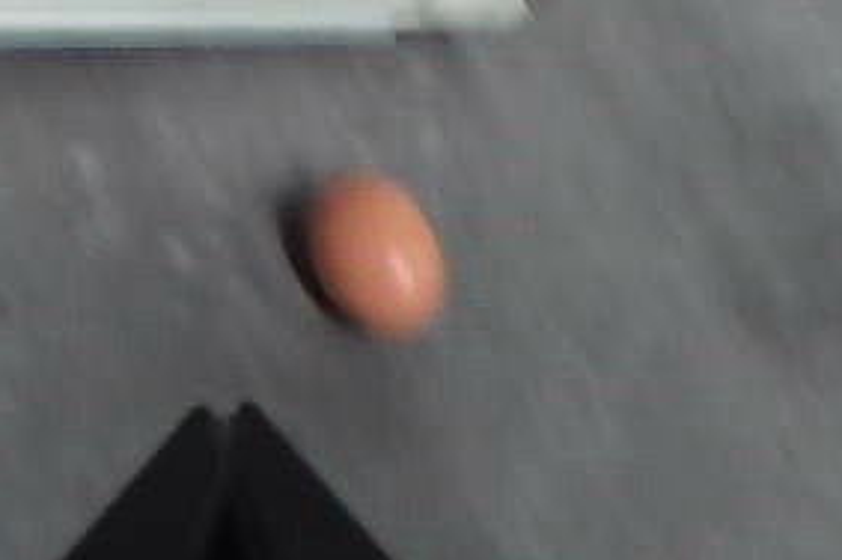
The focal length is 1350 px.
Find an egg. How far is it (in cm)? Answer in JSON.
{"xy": [373, 251], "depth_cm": 46.6}
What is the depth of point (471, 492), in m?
0.460
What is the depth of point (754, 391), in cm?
57.7
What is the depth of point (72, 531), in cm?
37.5
